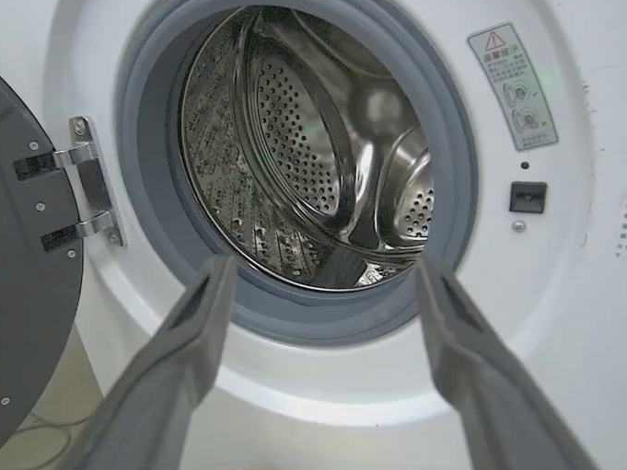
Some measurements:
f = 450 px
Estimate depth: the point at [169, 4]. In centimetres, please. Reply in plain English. Estimated at 35.4 centimetres.
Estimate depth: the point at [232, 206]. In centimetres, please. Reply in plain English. Estimated at 67.4 centimetres.
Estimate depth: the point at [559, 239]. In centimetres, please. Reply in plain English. Estimated at 30.6 centimetres.
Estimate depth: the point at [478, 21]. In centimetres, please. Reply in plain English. Estimated at 27.7 centimetres.
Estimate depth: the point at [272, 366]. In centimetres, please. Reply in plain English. Estimated at 47.9 centimetres.
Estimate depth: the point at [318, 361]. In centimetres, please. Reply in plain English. Estimated at 44.8 centimetres.
